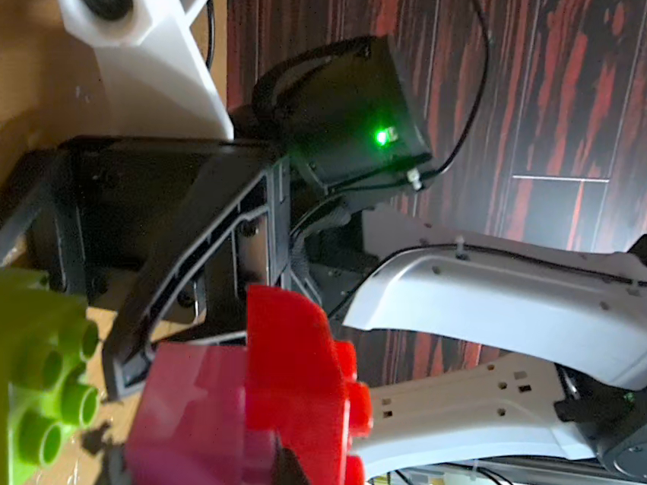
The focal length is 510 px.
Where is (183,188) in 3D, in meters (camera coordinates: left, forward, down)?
(0.053, 0.188, -0.019)

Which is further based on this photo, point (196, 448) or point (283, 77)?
point (283, 77)

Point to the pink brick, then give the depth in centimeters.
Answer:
(185, 454), 8.8 centimeters

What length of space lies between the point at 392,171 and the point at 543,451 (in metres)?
0.28

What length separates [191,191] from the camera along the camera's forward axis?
7.09 inches

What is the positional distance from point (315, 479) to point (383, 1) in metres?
0.66

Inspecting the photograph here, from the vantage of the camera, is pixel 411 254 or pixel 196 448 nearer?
pixel 196 448

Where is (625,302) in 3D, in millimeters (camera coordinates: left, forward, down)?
(-169, 362, 30)

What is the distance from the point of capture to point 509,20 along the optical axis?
0.69 meters

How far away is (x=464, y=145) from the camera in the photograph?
0.74 meters

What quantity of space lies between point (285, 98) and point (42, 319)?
16.9cm

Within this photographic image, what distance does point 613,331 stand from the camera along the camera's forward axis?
1.168 ft

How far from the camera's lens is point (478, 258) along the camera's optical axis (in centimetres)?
34.2

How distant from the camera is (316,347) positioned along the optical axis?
0.12m

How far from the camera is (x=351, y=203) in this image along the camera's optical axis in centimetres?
26.2

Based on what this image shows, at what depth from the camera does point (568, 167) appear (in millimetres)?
757

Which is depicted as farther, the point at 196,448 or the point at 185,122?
the point at 185,122

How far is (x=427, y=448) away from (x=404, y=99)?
0.32m
